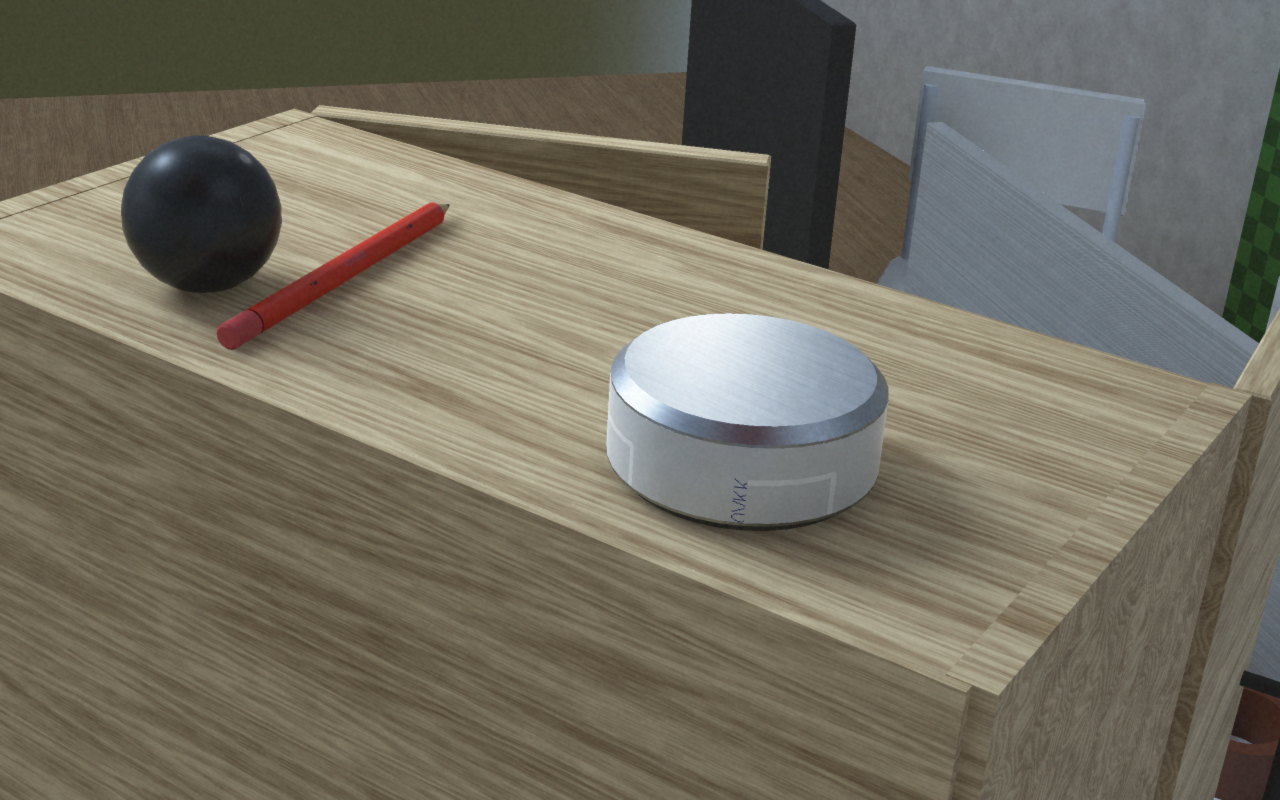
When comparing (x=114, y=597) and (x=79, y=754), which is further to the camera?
(x=79, y=754)

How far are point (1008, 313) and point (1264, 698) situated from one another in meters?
0.599

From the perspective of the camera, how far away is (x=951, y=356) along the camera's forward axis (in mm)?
621

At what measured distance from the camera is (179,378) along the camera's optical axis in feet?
1.911

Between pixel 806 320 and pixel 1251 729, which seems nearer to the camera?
pixel 806 320

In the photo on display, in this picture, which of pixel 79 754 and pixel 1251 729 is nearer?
pixel 79 754

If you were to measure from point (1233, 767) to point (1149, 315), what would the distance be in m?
0.469

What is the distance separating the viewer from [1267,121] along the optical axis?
382.4 centimetres

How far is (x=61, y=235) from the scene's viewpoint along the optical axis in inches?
26.56

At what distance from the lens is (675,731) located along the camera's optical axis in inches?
19.97

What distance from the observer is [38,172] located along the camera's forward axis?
4912mm

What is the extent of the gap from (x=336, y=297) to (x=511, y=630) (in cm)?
16.8

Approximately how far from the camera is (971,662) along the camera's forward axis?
0.453 m

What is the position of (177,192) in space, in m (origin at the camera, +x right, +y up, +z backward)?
(-0.161, 0.072, -0.598)

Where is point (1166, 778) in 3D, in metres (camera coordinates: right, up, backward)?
(0.209, -0.151, -0.685)

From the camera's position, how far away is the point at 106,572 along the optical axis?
65.1cm

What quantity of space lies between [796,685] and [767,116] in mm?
2815

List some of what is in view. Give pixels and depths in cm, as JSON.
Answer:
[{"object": "ball", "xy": [201, 214], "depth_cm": 59.9}]
